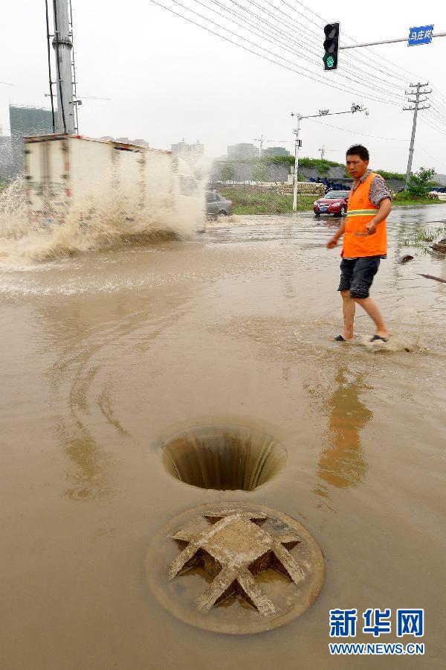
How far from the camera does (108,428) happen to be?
122 inches

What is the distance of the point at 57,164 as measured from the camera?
10.9 meters

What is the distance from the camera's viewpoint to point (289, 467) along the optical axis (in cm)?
272

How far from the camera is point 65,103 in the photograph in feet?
49.3

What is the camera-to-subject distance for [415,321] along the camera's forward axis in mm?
5543

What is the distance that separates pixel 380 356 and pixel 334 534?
2598 mm

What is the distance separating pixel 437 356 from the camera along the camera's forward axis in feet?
14.6

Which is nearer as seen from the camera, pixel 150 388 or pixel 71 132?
pixel 150 388

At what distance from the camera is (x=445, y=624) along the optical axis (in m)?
1.74

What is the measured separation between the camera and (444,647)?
1663 mm

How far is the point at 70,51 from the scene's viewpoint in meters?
15.0

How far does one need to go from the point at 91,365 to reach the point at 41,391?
1.99 ft

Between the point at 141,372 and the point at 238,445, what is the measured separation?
1327mm

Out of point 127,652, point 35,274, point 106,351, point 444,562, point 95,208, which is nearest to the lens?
point 127,652

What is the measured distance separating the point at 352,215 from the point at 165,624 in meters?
3.96

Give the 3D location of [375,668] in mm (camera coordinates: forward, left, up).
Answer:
(1612, -537, -1172)

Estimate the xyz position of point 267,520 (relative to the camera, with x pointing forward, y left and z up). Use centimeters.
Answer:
(223, -21, -90)

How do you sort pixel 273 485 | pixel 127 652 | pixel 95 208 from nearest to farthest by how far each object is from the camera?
pixel 127 652 → pixel 273 485 → pixel 95 208

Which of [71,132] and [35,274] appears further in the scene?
[71,132]

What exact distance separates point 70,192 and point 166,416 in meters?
9.19

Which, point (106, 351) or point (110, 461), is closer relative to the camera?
point (110, 461)

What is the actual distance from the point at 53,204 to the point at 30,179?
877 mm

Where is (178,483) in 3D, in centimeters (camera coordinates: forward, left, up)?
(259, 25, -84)
